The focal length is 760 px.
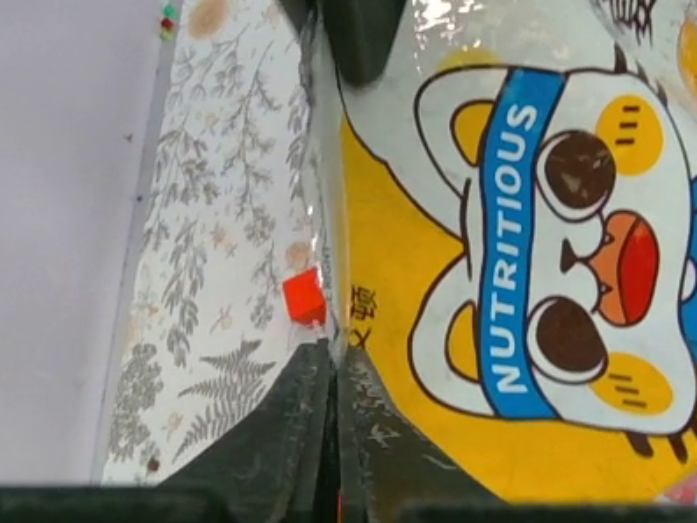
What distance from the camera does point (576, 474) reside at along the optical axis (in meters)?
0.180

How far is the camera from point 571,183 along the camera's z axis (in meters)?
0.210

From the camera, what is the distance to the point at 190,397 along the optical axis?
494 millimetres

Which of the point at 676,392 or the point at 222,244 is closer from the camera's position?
the point at 676,392

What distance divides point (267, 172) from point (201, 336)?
0.393 ft

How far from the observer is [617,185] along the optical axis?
0.708 feet

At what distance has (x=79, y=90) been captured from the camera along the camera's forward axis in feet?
1.838

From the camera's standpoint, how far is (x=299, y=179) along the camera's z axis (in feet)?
1.651

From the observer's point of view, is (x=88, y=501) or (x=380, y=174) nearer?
(x=88, y=501)

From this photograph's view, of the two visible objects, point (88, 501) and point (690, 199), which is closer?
point (88, 501)

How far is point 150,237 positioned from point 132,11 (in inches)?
7.86

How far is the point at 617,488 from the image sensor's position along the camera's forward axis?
0.593 ft

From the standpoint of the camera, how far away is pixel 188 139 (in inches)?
22.34

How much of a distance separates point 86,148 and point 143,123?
0.058 meters

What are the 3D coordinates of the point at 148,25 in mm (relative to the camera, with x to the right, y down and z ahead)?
(-168, -198, 633)

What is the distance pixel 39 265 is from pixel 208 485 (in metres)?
0.479

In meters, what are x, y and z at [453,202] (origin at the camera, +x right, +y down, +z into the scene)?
(0.027, -0.015, 0.192)

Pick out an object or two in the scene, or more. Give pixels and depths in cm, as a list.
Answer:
- bag (545, 246): 20.3 cm
- red cube (301, 297): 44.5 cm
